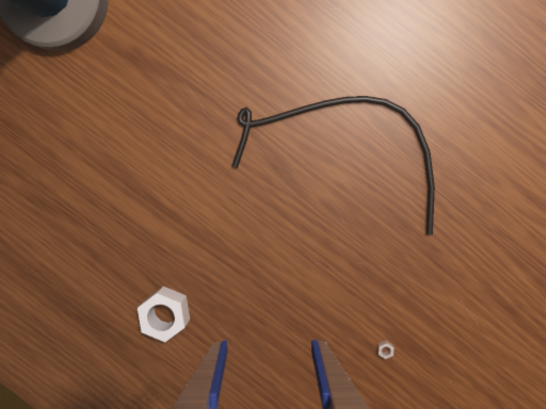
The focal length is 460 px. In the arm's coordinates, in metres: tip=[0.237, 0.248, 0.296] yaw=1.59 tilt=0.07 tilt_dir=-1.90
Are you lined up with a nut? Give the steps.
Nut: pixel (386, 354)
Where the gripper would land: (289, 214)
Error right in the image ~ 0.087 m
Error up in the image ~ -0.125 m
Image right, in the arm's axes = (cos(yaw), sin(yaw)) = (cos(1.59), sin(1.59)) = (-0.019, 1.000)
Image up, in the arm's axes = (-sin(yaw), cos(yaw)) = (-1.000, -0.019)
Move = error right * image right + error up * image up = 0.087 * (-0.019, 1.000) + (-0.125) * (-1.000, -0.019) = (0.123, 0.089) m
Target = tip + move = (0.237, 0.248) + (0.123, 0.089) = (0.360, 0.337) m
Length of the move = sqrt(0.123**2 + 0.089**2) = 0.152 m
Lined up (within 0.02 m)? 0.152 >= 0.02, so no
